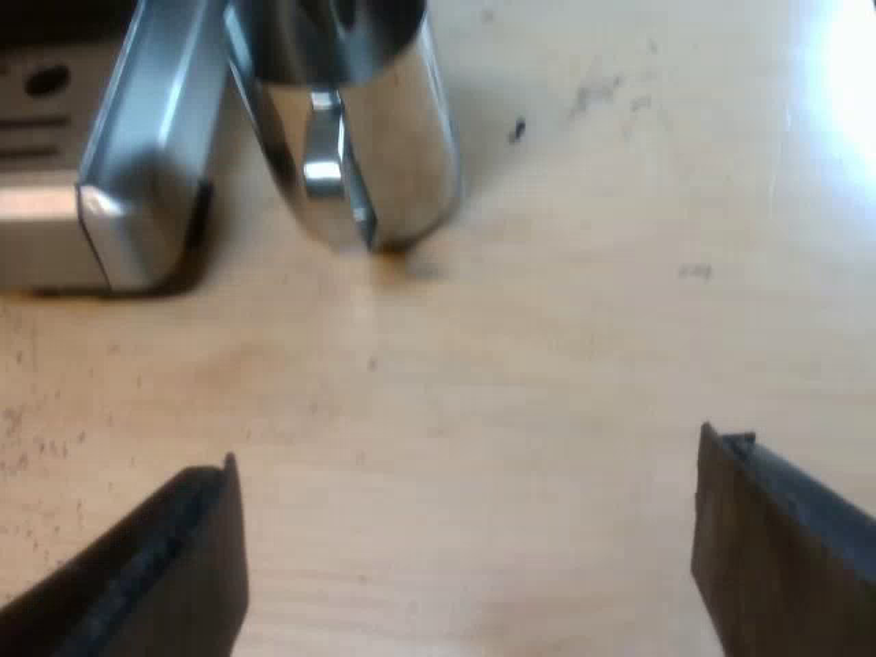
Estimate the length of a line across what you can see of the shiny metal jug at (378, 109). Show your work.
Real size ≈ 7.1 cm
Edges: (259, 136), (445, 95)
Size in pixels = √((445 − 259)² + (136 − 95)²) = 190 px
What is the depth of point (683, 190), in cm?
34.9
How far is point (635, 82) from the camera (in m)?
0.385
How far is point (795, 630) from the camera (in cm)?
8.7
